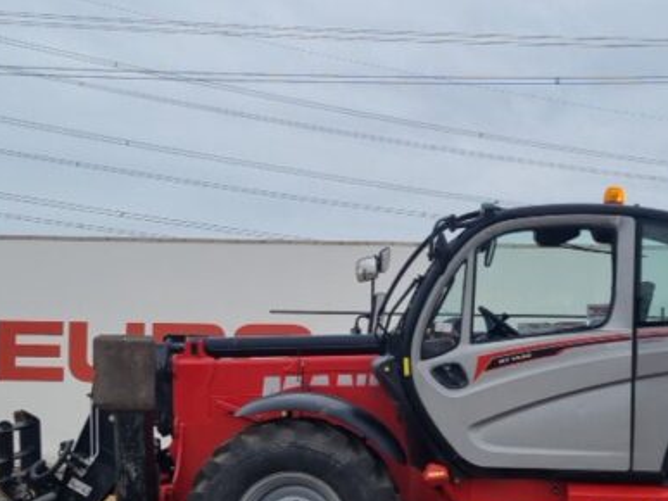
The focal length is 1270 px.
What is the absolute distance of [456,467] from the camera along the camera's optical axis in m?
6.33

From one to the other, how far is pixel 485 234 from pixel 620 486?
144 centimetres

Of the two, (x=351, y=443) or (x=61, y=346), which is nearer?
(x=351, y=443)

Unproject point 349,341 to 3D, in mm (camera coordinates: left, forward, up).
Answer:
(-86, 6948, -497)

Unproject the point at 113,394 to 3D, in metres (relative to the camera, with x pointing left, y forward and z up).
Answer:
(1.14, 6.65, -0.75)

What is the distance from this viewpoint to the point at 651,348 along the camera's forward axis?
20.6 feet

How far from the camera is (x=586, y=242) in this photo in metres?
6.48

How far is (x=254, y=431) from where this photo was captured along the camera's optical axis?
21.0 feet

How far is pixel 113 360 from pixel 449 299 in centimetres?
178

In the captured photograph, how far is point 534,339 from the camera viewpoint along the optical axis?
632 cm

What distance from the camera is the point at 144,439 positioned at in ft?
21.9

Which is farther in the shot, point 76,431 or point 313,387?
point 76,431

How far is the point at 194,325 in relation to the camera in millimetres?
12605

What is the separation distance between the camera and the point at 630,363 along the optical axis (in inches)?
246

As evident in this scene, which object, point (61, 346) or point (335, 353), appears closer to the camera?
point (335, 353)

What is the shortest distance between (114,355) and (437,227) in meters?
1.83

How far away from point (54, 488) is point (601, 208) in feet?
10.8

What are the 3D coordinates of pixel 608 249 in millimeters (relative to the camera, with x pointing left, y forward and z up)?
(-1398, 6411, 5)

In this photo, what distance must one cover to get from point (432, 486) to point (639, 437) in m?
1.07

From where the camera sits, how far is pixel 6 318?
12.8 m

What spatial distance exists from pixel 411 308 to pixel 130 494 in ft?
5.79
